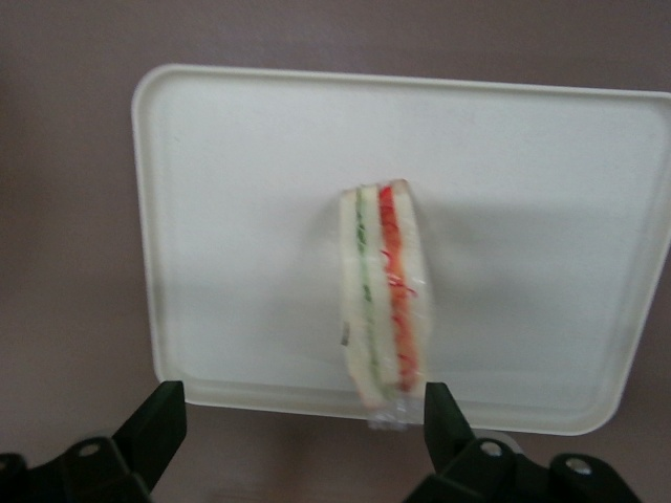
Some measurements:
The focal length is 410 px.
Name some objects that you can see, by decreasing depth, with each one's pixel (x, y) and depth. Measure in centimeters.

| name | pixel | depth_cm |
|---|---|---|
| white plastic tray | [545, 212] | 28.9 |
| wrapped sandwich | [387, 301] | 24.1 |

